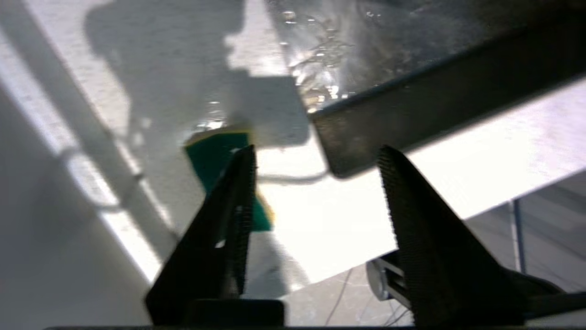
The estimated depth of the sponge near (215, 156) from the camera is 0.24 m.
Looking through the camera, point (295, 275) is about 0.31 m away.
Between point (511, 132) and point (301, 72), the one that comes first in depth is point (511, 132).
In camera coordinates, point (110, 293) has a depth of 0.19 m.
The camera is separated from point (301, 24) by 0.43 m.
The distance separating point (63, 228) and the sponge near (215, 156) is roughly 0.11 m.
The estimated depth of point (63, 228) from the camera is 0.18 m.
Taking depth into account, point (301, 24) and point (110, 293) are 0.40 m apart.
